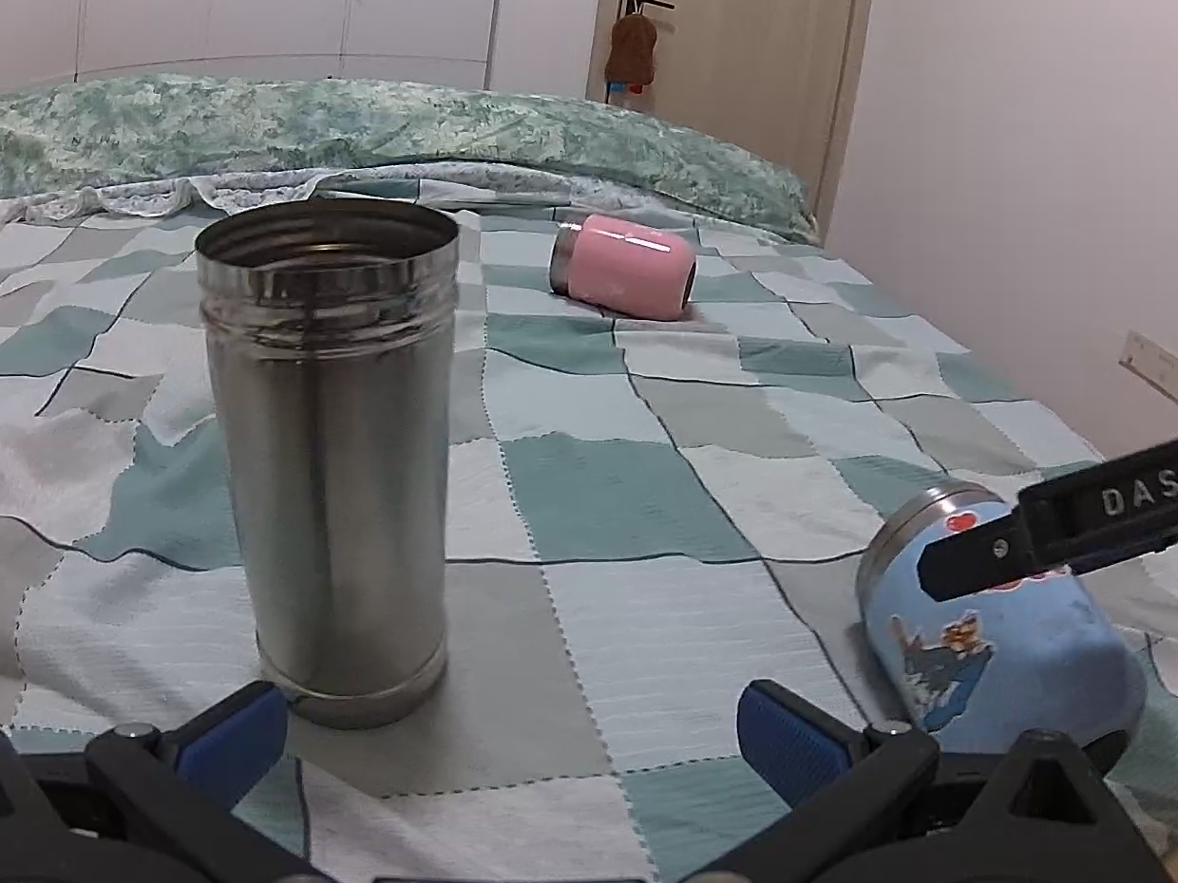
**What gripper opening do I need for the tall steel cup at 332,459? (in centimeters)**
5.5 cm.

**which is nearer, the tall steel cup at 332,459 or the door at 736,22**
The tall steel cup.

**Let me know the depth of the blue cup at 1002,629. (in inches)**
7.1 in.

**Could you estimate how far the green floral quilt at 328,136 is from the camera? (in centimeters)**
85.6 cm.

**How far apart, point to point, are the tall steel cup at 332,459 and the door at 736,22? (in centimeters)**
233.9 cm.

